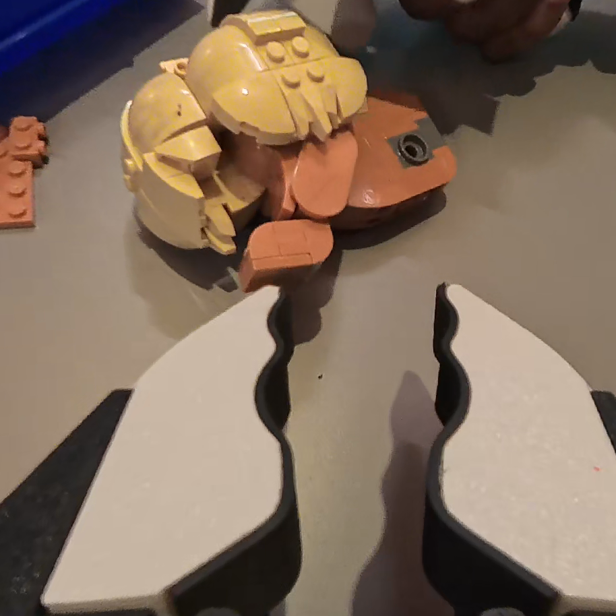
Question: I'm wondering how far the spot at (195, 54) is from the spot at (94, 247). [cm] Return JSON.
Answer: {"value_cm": 7.0}

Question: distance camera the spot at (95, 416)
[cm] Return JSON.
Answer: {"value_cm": 9.0}

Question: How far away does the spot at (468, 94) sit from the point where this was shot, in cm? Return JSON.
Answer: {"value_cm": 24.2}

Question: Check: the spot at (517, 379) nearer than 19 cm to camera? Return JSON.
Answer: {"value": true}

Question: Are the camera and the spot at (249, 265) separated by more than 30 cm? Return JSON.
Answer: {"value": false}

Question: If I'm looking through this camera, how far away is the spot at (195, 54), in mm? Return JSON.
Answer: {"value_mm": 153}

